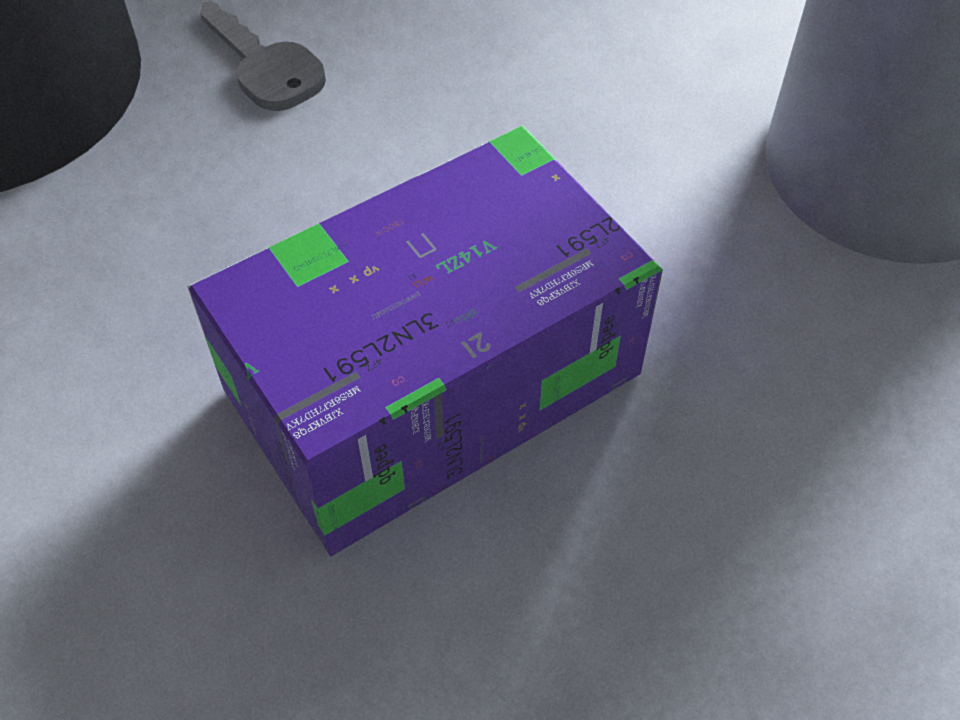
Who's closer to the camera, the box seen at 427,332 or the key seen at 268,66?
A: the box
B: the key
A
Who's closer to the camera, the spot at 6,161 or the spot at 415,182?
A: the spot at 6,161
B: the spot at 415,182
B
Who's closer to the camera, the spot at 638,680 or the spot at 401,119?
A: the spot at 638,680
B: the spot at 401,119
A
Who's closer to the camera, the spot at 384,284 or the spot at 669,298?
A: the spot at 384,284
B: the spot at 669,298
A
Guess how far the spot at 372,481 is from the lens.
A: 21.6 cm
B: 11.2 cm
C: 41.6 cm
A
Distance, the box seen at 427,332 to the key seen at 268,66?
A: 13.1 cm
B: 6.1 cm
A
